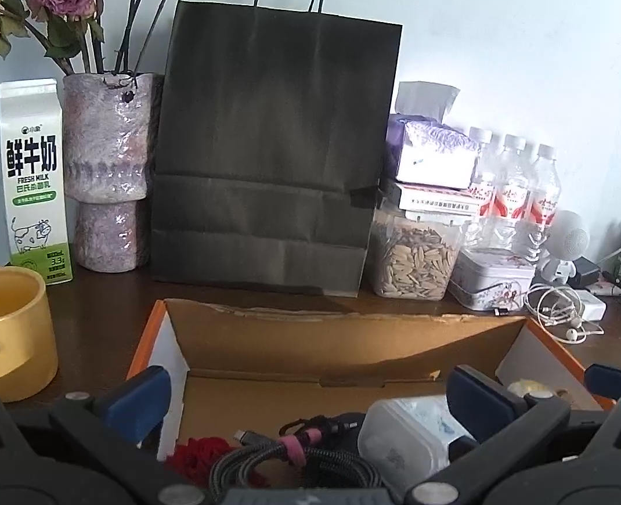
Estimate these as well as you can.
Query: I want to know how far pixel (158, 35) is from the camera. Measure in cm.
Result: about 47.3 centimetres
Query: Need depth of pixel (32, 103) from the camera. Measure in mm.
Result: about 371 millimetres
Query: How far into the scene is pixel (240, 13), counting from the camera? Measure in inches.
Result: about 16.6 inches
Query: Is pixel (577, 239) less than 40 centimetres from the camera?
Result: no
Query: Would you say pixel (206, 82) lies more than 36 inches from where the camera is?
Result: no
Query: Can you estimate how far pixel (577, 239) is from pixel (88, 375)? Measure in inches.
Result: about 27.1 inches
